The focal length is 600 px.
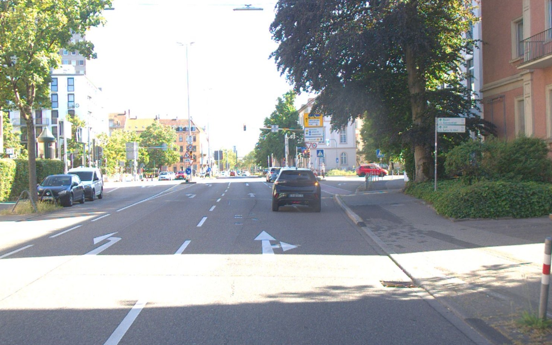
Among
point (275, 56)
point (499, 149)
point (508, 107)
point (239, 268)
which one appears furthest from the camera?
point (275, 56)

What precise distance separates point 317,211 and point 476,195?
5.93 metres

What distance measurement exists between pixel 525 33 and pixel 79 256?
21.6 metres

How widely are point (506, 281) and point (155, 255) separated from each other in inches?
234

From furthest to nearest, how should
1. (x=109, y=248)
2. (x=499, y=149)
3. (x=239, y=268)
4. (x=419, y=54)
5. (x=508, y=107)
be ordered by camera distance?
(x=508, y=107)
(x=419, y=54)
(x=499, y=149)
(x=109, y=248)
(x=239, y=268)

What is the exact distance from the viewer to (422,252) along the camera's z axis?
11121mm

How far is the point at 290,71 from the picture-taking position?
29220 mm

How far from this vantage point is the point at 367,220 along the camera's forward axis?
1726 centimetres

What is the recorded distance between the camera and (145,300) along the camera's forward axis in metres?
7.18

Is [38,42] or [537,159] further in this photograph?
[38,42]

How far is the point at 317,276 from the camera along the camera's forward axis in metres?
8.92

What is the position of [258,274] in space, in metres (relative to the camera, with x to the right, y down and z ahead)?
(-0.26, 1.44, 8.97)

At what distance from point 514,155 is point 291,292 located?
15238mm

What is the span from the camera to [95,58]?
91.4 feet

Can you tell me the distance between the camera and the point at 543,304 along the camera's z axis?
22.2 ft

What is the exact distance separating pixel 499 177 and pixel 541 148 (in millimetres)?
2802

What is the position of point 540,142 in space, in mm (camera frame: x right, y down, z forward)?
(9162, -1002, 21212)

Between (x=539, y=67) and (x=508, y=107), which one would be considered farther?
(x=508, y=107)

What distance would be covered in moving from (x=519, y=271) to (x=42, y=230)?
12.5m

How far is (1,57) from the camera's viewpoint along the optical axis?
23.0 metres

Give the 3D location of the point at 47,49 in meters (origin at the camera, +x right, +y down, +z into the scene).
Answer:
(-9.13, -4.67, 23.83)

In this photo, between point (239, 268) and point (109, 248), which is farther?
point (109, 248)

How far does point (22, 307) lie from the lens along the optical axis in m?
6.77
